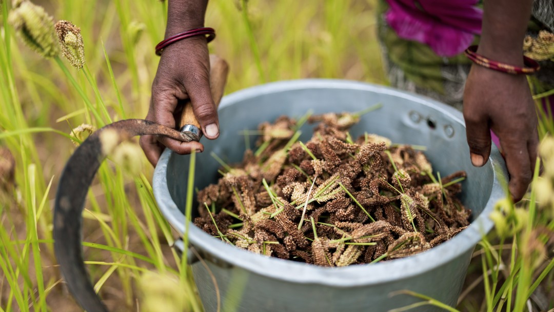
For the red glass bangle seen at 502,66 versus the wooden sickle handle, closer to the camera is the red glass bangle.
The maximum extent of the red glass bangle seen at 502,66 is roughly 61 mm.
